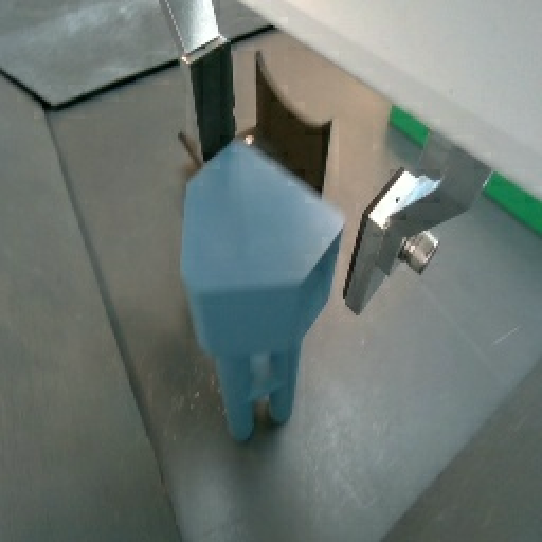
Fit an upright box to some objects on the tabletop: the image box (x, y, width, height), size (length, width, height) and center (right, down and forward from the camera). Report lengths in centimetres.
blue plastic block: [182, 142, 161, 298]; [6.4, 6.0, 15.0]; [-1.1, 3.3, 19.2] cm

